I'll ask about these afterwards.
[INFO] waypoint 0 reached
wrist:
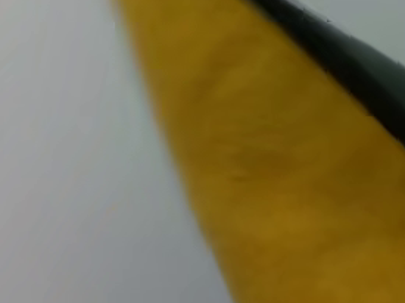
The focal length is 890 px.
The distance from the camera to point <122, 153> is 58.4 centimeters.
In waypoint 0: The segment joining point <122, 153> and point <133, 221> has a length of 4.6 centimeters.
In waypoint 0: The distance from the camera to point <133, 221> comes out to 56.8 centimeters.
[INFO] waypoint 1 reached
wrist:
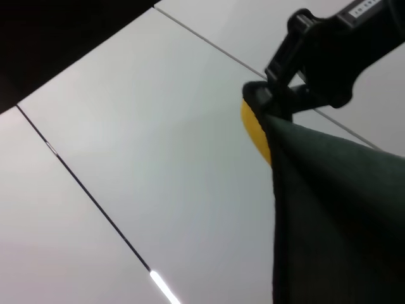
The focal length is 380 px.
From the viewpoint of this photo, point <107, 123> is 70.1 centimeters away.
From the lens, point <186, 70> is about 74.4 centimeters away.
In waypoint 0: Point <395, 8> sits 72.7 centimeters from the camera.
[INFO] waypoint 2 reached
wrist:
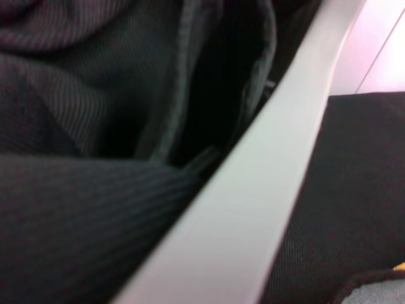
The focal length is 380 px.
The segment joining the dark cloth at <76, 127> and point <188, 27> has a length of 4.1 centimeters.
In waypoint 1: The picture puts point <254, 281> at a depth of 52.5 centimeters.
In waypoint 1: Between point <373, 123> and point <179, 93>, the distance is 33.5 centimeters.
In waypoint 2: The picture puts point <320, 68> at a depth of 9.0 centimeters.
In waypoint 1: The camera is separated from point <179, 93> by 71.5 centimeters.
